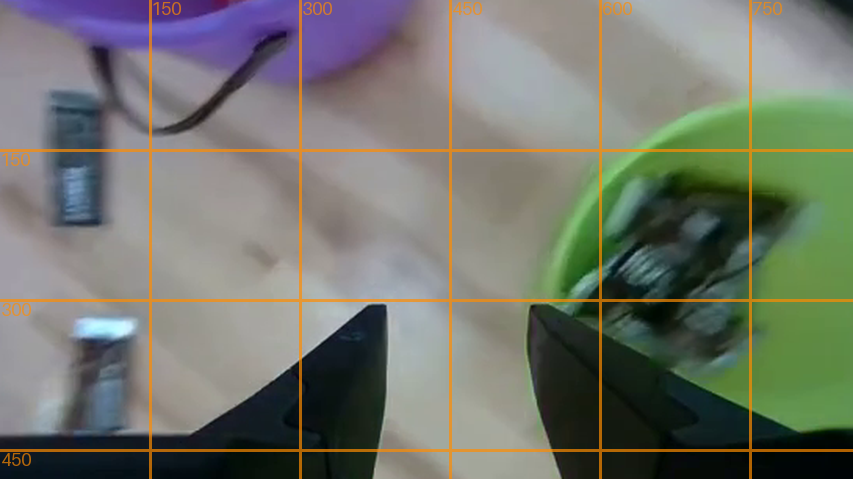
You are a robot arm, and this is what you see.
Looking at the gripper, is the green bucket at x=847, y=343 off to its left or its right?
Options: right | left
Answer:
right
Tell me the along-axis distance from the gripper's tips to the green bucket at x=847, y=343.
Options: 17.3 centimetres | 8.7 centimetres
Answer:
8.7 centimetres
